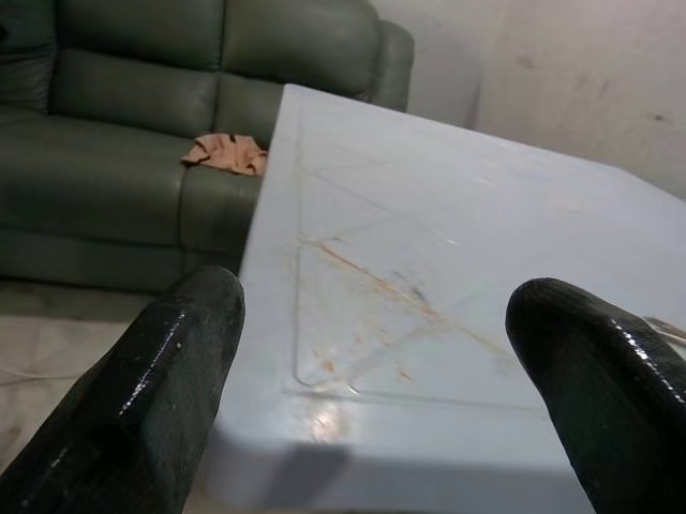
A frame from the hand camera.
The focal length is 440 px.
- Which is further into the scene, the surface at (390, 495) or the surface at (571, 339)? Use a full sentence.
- Of the surface at (390, 495) and the surface at (571, 339), the one farther from the camera is the surface at (390, 495).
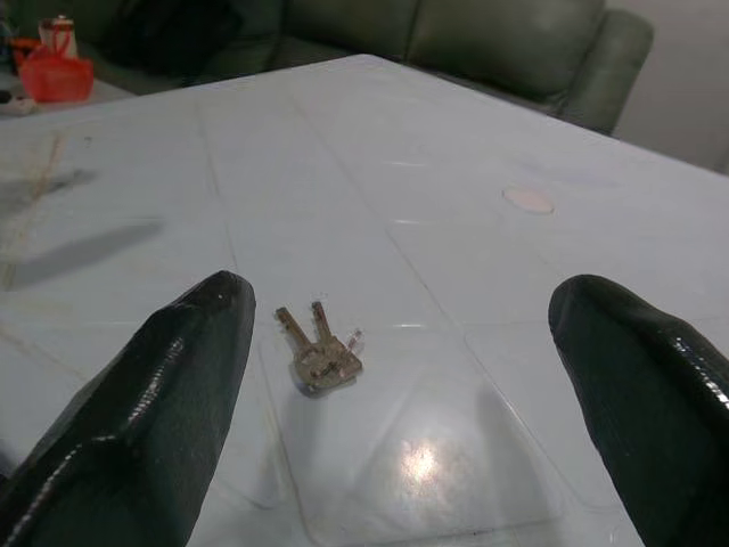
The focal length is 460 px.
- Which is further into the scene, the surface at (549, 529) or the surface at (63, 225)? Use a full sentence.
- Of the surface at (549, 529) and the surface at (63, 225), the one farther from the camera is the surface at (63, 225).
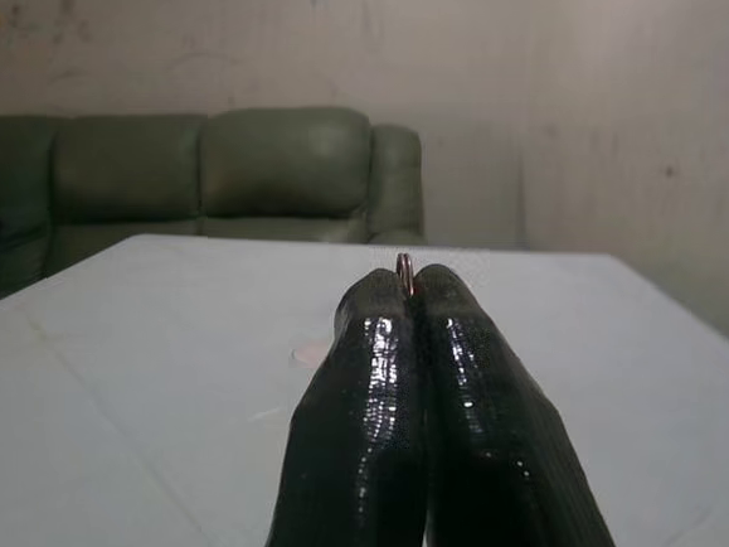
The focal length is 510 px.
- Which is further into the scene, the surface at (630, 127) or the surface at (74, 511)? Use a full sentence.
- Of the surface at (630, 127) and the surface at (74, 511), the one farther from the camera is the surface at (630, 127).
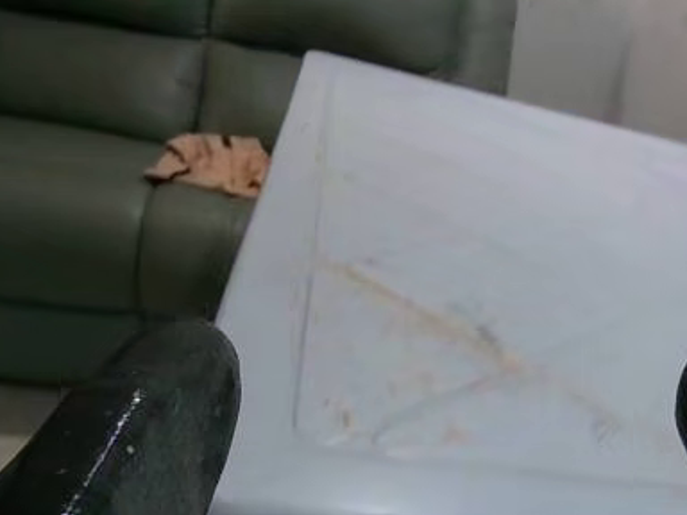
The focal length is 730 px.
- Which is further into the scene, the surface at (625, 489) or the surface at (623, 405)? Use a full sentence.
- Of the surface at (625, 489) and the surface at (623, 405), the one farther from the camera is the surface at (623, 405).
